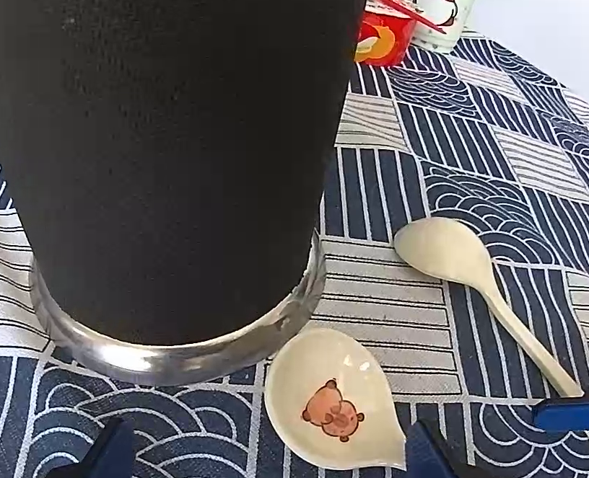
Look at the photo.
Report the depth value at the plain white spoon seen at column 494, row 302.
Roughly 171 millimeters from the viewpoint.

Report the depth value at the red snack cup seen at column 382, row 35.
Roughly 321 millimeters from the viewpoint.

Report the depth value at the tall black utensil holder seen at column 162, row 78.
Roughly 73 millimeters from the viewpoint.

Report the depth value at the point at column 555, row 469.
Roughly 129 millimeters from the viewpoint.

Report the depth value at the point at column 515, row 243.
Roughly 209 millimeters from the viewpoint.

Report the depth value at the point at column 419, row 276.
Roughly 184 millimeters from the viewpoint.

